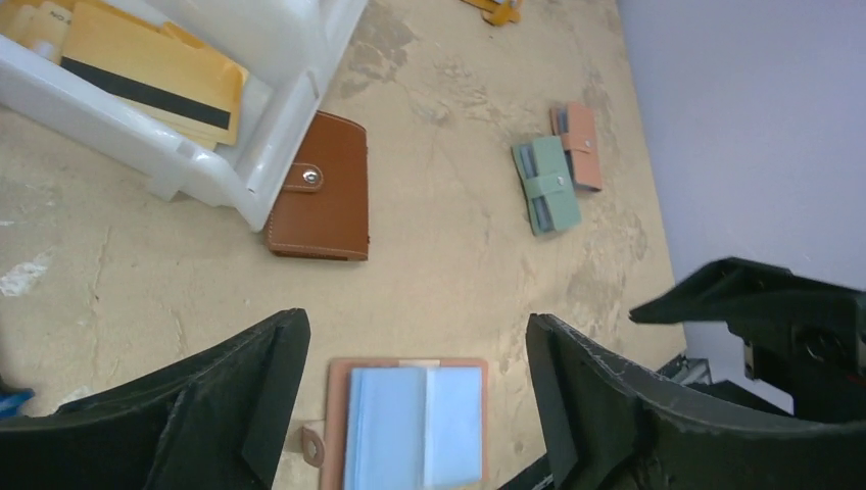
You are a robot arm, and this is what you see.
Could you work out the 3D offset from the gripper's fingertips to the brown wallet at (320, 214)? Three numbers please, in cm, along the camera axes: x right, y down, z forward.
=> (-7.6, -4.7, 16.2)
